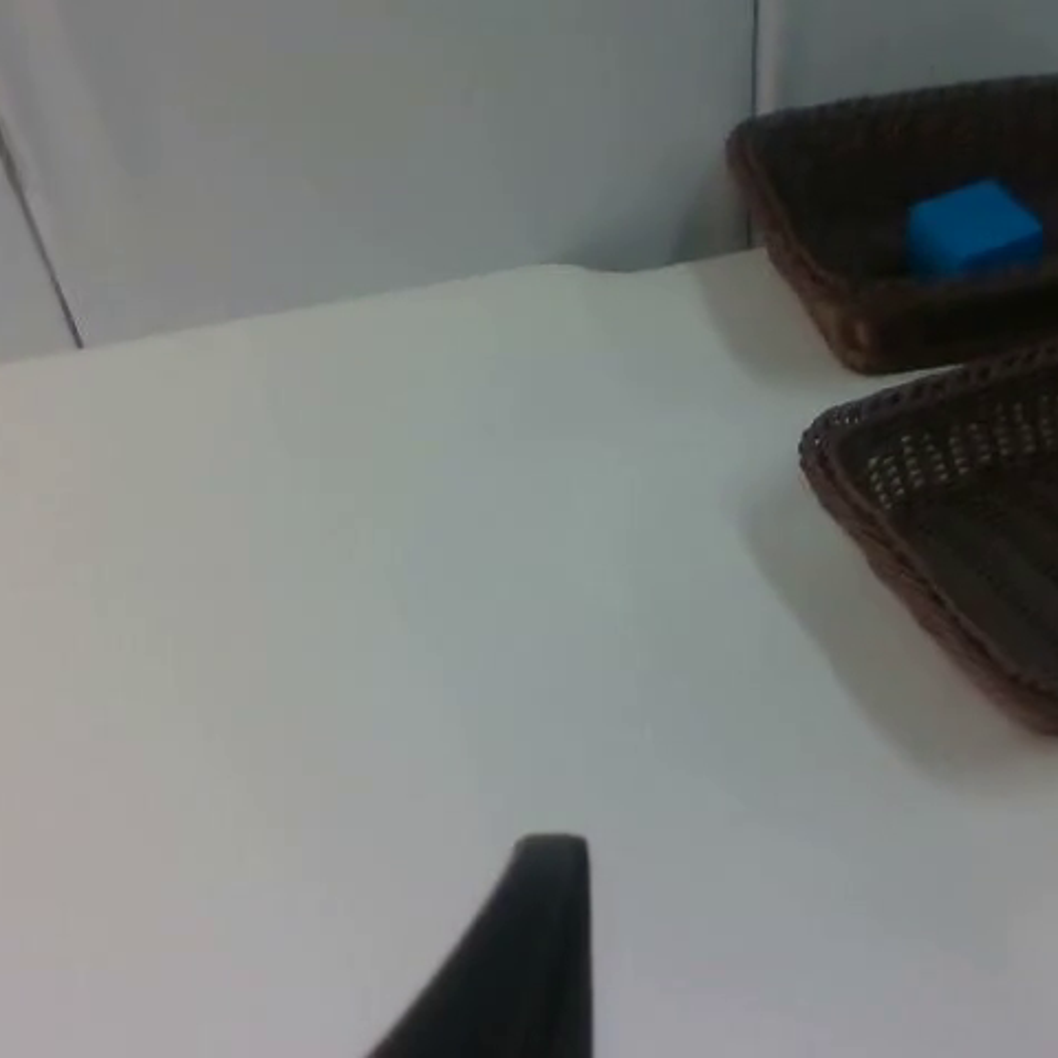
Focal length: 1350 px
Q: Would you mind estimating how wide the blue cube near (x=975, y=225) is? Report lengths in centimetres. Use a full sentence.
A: The estimated width of the blue cube near (x=975, y=225) is 6.3 cm.
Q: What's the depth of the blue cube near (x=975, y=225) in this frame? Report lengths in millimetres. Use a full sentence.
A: Along the camera's viewing axis, the blue cube near (x=975, y=225) is 688 mm out.
